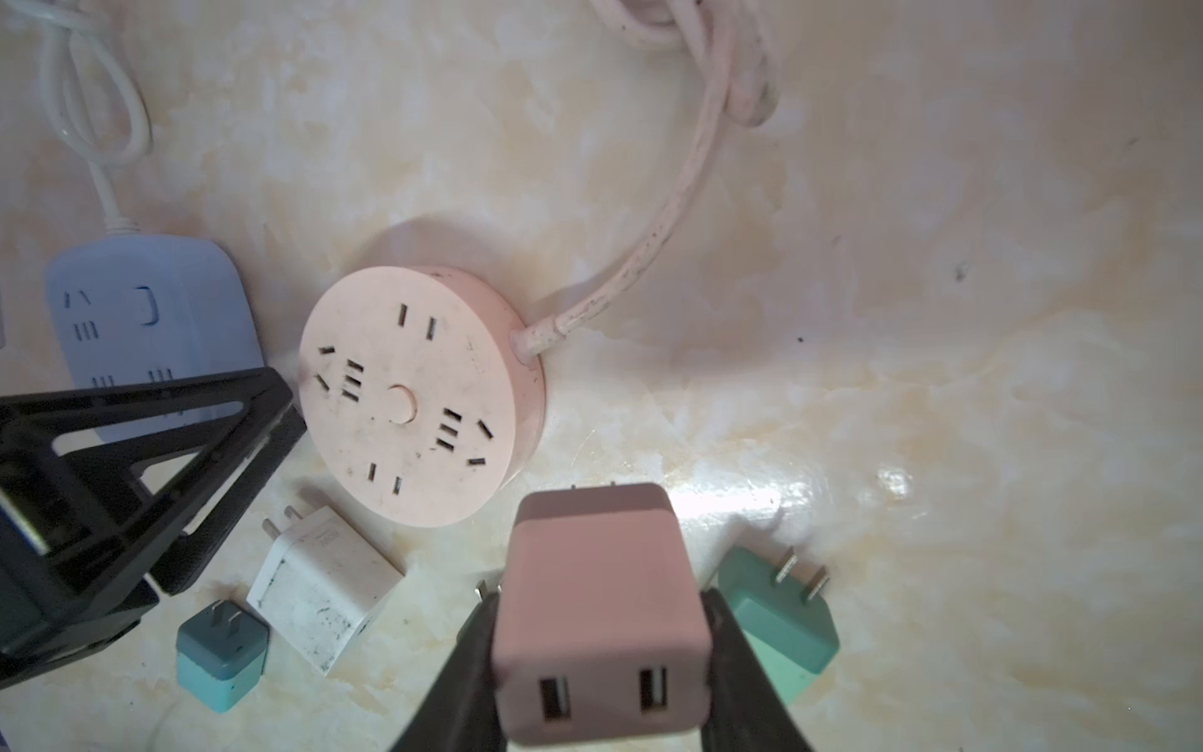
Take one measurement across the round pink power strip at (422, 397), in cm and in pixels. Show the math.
Actual span ~ 9.9 cm
Opposite edges: (422, 267), (422, 527)
Apparent span = 527 - 267 = 260 px
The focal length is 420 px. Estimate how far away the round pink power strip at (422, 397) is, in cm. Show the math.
Depth = focal length * actual span / apparent span = 420 * 9.9 / 260 = 16.0 cm
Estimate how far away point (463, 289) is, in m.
0.159
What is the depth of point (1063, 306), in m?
0.131
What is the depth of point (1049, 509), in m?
0.143
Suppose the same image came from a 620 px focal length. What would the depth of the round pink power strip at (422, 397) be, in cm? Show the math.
Depth = focal length * actual span / apparent span = 620 * 9.9 / 260 = 23.6 cm
